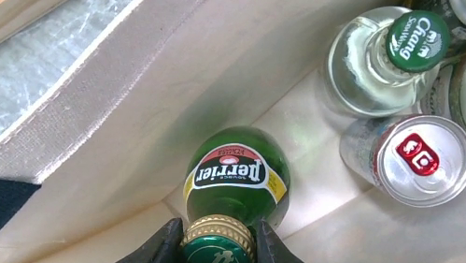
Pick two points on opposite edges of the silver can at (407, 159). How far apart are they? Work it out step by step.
Physical size ≈ 5.0 cm
Endpoints: (407, 116), (407, 204)
Size in pixels = 204 - 116 = 88 px
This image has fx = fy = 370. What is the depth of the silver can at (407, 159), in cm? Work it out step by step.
Depth = focal length × physical size / size in pixels = 370 × 5.0 / 88 = 21.0 cm
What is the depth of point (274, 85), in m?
0.268
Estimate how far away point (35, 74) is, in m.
0.368
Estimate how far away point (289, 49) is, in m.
0.213
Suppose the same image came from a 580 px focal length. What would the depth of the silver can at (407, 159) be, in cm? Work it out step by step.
Depth = focal length × physical size / size in pixels = 580 × 5.0 / 88 = 33.0 cm
